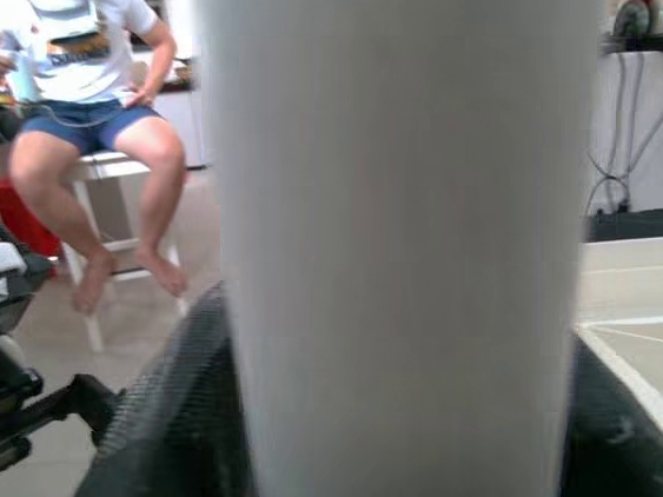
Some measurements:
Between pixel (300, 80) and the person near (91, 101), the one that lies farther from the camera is the person near (91, 101).
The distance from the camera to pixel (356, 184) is 1.8 inches.
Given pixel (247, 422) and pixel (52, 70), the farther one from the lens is pixel (52, 70).
